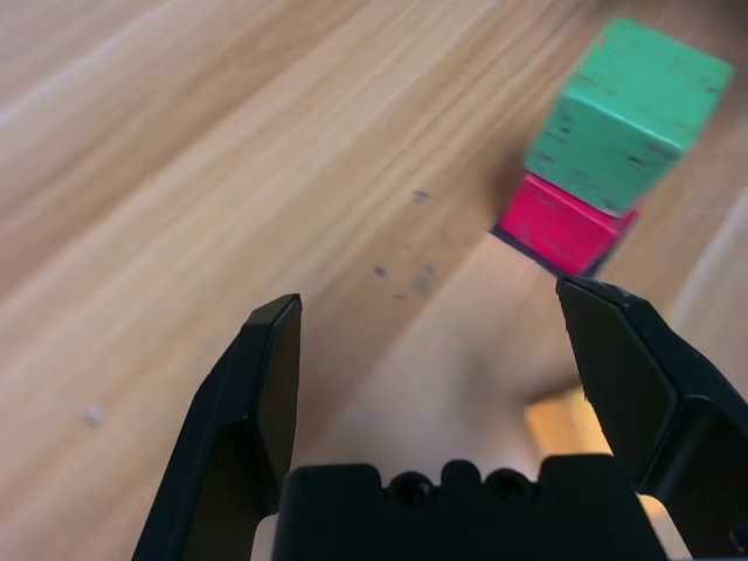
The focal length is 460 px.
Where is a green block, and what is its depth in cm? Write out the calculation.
Position in the image: (637, 102)
Opposite edges: (567, 82), (687, 149)
Size in the image = sqrt((687 - 567)^2 + (149 - 82)^2) = 137 px
Real size ≈ 3.9 cm
Depth = focal length * real size / size in the image = 460 * 3.9 / 137 = 13.1 cm
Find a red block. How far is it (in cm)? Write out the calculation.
Position in the image: (546, 219)
Opposite edges: (515, 196), (610, 246)
Size in the image = sqrt((610 - 515)^2 + (246 - 196)^2) = 107 px
Real size ≈ 4.0 cm
Depth = focal length * real size / size in the image = 460 * 4.0 / 107 = 17.2 cm
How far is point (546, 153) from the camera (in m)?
0.159
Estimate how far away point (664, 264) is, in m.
0.203
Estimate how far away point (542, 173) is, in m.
0.168
